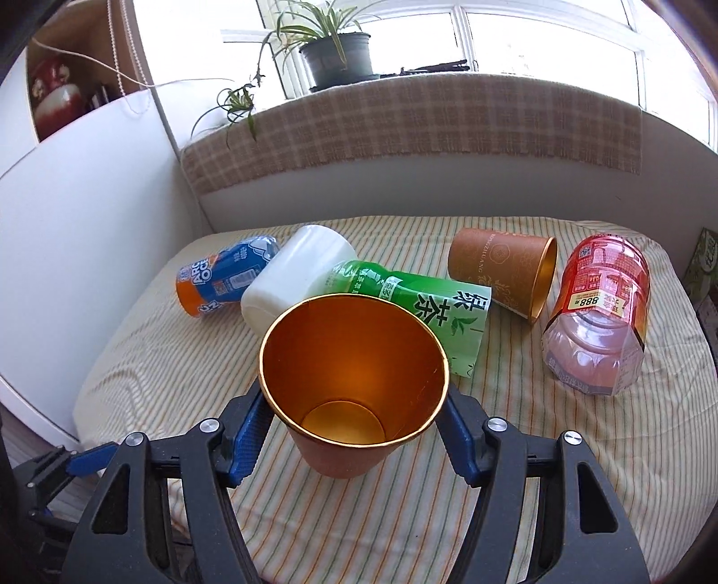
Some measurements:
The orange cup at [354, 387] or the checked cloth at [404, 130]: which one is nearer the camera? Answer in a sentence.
The orange cup sits closer.

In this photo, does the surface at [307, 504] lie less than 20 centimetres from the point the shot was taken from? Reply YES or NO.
YES.

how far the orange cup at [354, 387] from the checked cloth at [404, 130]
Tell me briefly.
approx 37.7 centimetres

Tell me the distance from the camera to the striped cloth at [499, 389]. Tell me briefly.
Approximately 16.3 centimetres.

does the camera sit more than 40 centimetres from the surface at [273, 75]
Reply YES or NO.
YES.

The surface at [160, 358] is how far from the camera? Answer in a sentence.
Its depth is about 26.3 centimetres.

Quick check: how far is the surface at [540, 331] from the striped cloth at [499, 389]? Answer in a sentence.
I get 6.7 centimetres.

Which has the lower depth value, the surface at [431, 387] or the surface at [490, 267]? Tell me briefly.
The surface at [431, 387].

